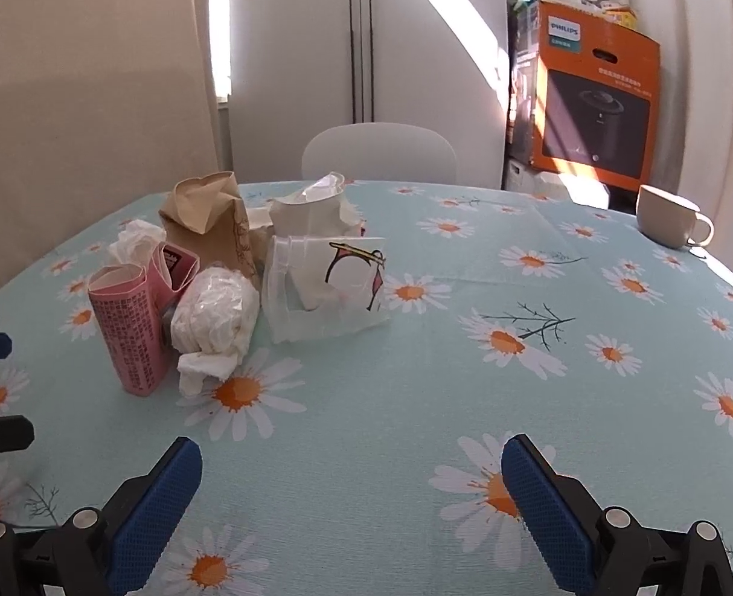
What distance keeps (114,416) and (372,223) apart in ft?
0.99

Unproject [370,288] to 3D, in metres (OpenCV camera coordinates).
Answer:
(0.002, -0.005, 0.207)

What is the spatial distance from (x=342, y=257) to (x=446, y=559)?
0.488ft

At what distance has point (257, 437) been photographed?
147 mm

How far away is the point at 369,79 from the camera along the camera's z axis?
3.622 feet

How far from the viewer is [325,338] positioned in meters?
0.21

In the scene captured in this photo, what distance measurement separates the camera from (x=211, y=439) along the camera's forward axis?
14.4cm

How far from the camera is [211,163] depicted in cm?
85.0

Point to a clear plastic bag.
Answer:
(325,290)

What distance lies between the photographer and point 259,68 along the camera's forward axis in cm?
110.8

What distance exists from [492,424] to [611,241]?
36.3cm

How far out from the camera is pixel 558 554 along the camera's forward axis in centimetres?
6.3

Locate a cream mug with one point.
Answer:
(669, 223)

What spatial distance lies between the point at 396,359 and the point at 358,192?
35.6 cm

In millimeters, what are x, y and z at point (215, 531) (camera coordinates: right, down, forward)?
(-54, 83, 106)

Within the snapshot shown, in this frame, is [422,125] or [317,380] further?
[422,125]

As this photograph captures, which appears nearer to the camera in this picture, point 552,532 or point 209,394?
point 552,532

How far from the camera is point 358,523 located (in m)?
0.11

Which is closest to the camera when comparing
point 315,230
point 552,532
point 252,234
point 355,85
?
point 552,532
